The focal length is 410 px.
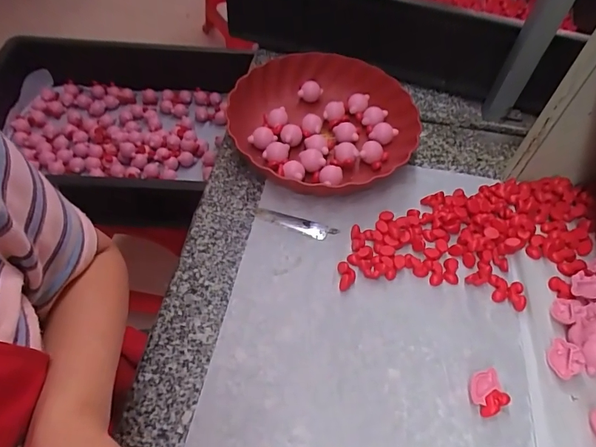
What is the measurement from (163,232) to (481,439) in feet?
2.153

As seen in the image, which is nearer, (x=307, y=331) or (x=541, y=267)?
(x=307, y=331)

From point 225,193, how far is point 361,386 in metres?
0.270

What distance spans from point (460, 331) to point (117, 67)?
36.39 inches

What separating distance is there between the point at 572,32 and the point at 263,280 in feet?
1.565

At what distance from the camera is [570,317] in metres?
0.406

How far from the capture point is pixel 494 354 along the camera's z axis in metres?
0.409

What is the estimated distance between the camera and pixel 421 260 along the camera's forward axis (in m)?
0.460

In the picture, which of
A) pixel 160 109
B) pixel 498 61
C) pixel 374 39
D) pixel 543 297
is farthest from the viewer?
pixel 160 109

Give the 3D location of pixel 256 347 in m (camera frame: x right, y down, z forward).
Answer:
(-0.039, 0.119, 0.397)

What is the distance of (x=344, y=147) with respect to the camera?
1.763 feet

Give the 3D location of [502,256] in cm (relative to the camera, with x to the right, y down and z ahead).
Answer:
(23.0, 3.7, 46.6)

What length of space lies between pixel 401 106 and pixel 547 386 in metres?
0.376

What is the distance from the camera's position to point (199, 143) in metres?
0.877

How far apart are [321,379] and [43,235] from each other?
10.03 inches

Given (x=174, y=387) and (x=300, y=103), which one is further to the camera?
(x=300, y=103)

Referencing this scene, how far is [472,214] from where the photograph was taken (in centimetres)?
48.5

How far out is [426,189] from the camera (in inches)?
20.59

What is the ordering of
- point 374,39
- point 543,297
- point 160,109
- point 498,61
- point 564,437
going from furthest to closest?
point 160,109 → point 374,39 → point 498,61 → point 543,297 → point 564,437

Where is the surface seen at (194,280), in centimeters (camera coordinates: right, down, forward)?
(-10.9, 6.0, 43.6)

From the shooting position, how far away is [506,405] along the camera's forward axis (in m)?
0.369

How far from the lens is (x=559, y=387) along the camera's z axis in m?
0.379

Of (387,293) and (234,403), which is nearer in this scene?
(234,403)
